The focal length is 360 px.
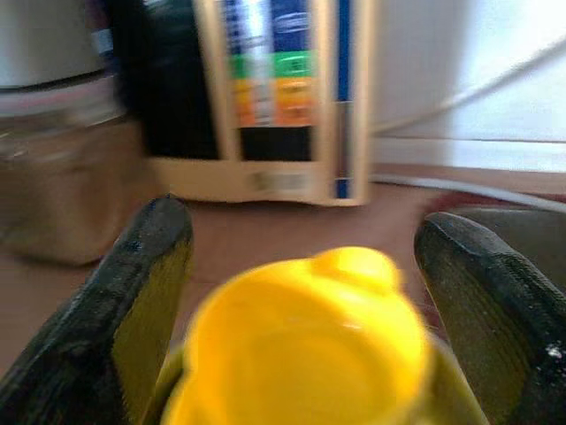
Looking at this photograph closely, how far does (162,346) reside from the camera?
0.076 m

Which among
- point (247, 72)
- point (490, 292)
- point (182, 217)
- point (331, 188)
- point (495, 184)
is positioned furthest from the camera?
point (495, 184)

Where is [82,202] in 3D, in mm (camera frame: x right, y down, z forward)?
(-162, -8, 281)

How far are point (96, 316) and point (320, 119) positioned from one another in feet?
0.877

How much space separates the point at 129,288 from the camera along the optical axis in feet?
0.205

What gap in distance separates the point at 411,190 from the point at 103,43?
340 millimetres

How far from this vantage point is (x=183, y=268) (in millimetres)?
86

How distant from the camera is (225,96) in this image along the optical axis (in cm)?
30.6

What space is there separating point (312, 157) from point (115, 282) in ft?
0.875

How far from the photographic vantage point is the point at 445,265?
0.280ft

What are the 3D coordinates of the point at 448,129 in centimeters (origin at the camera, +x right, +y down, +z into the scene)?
(19.9, -10.1, 43.5)

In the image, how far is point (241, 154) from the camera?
0.329m

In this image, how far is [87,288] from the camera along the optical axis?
0.063 metres

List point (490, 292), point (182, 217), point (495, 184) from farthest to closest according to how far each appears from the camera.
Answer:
point (495, 184) > point (182, 217) > point (490, 292)

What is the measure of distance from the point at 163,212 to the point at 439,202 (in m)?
0.353

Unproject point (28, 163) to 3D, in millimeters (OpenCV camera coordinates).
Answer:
(-186, -35, 254)

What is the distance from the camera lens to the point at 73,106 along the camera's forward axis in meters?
0.269

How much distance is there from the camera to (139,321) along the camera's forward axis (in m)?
0.063

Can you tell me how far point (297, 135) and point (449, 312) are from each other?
0.806 feet

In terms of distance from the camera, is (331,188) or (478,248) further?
(331,188)

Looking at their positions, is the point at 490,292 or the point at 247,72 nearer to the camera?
the point at 490,292

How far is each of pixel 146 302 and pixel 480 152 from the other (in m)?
0.465

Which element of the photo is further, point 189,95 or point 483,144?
point 483,144
